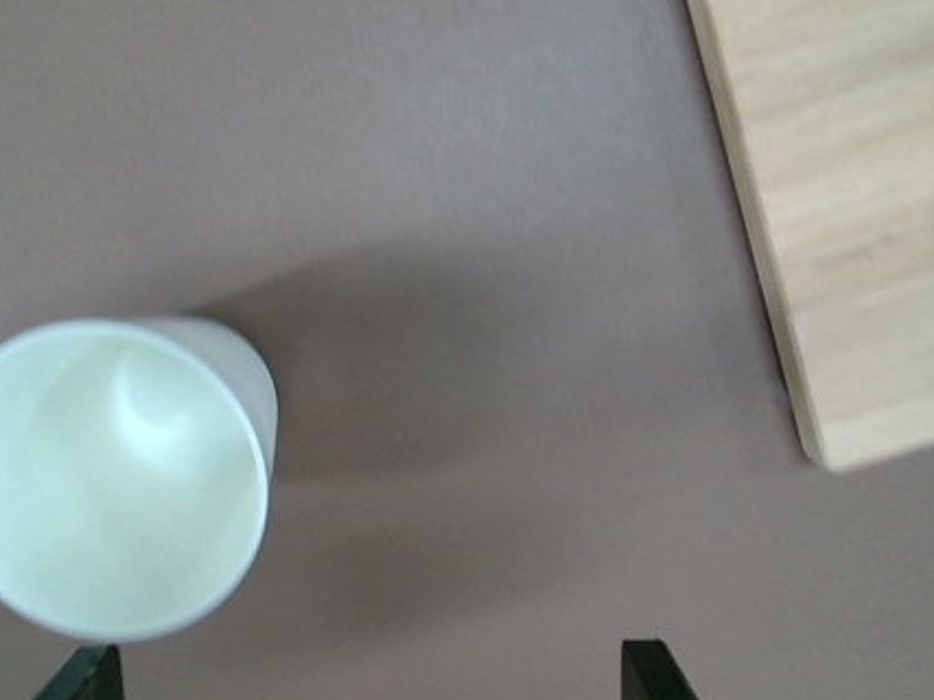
With the gripper at the image centre, which of its sides is more likely to bump the cup seen at (103, 447), right or left?
1) right
2) left
Answer:
2
From the wrist camera's view, on which side of the gripper, right or left, could another object sit while sharing the cup seen at (103, 447)'s side?
1) right
2) left
Answer:
2
